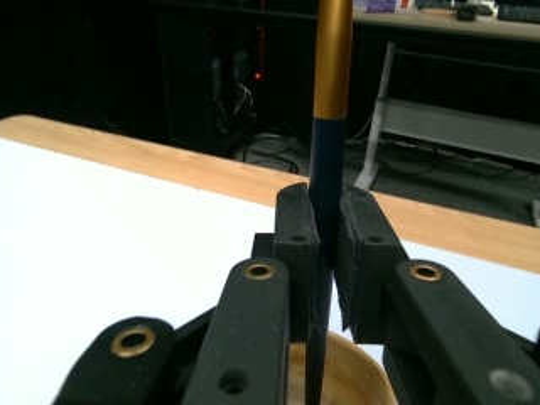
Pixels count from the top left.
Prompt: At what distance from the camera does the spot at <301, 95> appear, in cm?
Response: 174cm

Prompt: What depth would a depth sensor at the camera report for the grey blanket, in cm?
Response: can't see any grey blanket

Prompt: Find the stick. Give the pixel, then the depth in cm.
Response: <333, 58>, 8cm

